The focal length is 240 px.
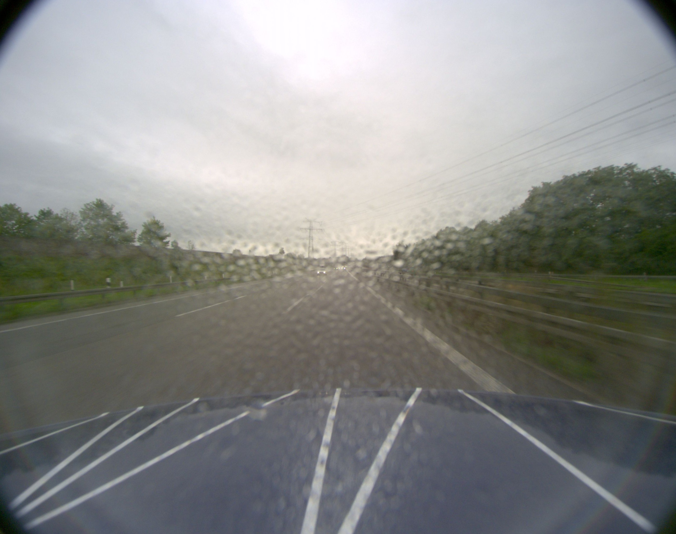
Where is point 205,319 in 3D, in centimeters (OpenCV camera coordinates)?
(-463, 172, 821)

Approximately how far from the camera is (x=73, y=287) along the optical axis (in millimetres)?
23789

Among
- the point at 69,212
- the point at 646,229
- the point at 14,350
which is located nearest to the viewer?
the point at 14,350

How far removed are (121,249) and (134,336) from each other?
36.3 metres

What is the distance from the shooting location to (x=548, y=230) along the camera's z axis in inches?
1623

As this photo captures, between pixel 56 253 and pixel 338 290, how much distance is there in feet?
108

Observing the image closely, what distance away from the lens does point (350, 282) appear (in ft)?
77.8

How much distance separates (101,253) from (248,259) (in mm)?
35693

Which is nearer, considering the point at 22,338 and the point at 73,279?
the point at 22,338

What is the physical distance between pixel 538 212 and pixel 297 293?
51910mm

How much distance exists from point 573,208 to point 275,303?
5417 cm

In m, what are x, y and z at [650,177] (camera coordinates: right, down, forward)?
(46.01, -13.59, 35.16)

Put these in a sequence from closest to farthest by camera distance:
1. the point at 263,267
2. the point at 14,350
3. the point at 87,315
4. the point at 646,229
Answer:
the point at 14,350, the point at 87,315, the point at 646,229, the point at 263,267

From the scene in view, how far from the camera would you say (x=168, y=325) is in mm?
7466

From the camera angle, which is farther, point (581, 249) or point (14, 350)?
point (581, 249)

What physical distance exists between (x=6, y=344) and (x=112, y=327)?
1.92 m

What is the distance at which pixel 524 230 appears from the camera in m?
45.4

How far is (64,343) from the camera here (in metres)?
5.94

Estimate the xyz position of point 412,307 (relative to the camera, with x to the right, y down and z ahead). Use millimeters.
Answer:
(2911, 1496, 9401)

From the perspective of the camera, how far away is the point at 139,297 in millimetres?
14825

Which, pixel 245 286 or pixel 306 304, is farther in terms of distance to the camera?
pixel 245 286

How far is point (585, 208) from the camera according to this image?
39.2m

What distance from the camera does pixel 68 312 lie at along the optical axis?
36.1 feet
